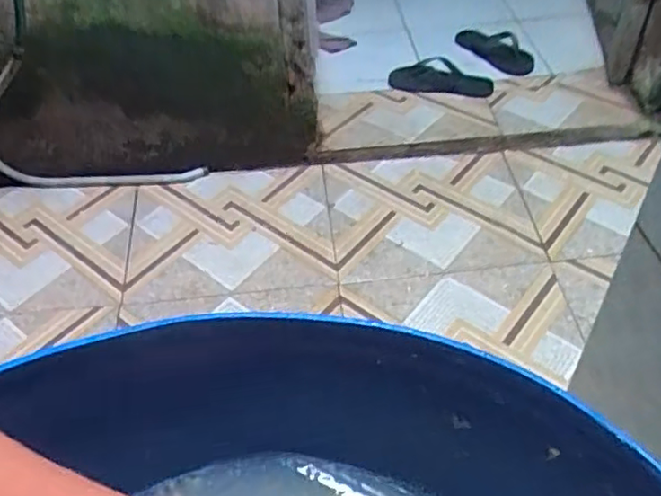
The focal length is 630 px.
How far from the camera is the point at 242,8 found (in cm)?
111.8

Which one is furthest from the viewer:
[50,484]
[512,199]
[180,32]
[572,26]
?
[572,26]

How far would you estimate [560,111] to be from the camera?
143.5 centimetres

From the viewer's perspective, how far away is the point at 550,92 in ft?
4.88

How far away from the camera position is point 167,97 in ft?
4.08

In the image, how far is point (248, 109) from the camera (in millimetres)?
1275

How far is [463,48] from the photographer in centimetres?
172.9

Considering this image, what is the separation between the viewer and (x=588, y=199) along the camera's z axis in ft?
4.18

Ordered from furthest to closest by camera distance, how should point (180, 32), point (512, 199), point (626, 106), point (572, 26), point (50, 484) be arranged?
point (572, 26)
point (626, 106)
point (512, 199)
point (180, 32)
point (50, 484)

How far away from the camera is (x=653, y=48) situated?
133.5cm

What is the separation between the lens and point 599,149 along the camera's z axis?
1.36m

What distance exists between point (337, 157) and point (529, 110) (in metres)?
0.46

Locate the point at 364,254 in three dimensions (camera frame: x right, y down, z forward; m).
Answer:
(0.066, 0.013, 1.220)

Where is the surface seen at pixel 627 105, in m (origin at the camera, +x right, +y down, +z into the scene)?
(0.683, -0.327, 1.439)

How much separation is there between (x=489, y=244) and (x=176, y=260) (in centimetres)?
61.3

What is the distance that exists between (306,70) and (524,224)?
532mm

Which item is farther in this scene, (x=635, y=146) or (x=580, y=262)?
(x=635, y=146)

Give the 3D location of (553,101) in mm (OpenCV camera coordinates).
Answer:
(522, -344, 1464)

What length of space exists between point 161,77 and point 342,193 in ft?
1.41

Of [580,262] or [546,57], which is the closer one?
[580,262]

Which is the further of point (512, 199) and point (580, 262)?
point (512, 199)

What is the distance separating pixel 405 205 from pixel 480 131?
279 mm

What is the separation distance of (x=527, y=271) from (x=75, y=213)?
898 mm
